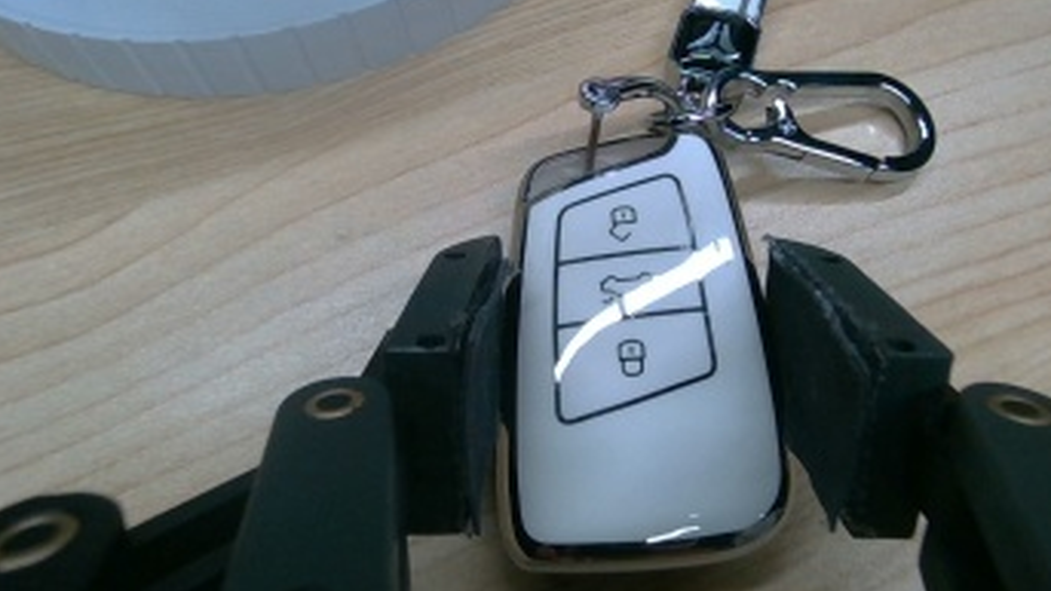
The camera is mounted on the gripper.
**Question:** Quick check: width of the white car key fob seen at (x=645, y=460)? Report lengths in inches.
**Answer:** 1.3

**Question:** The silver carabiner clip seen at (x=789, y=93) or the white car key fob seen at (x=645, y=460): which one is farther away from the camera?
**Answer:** silver carabiner clip

